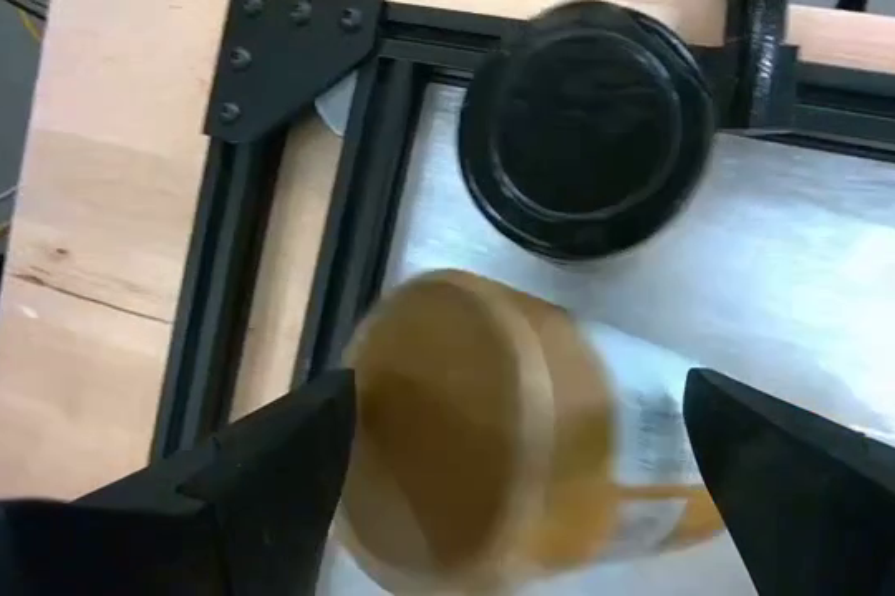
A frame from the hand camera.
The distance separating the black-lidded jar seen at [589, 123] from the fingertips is 5.4 cm.
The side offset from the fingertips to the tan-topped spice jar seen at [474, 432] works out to 1.1 cm left.
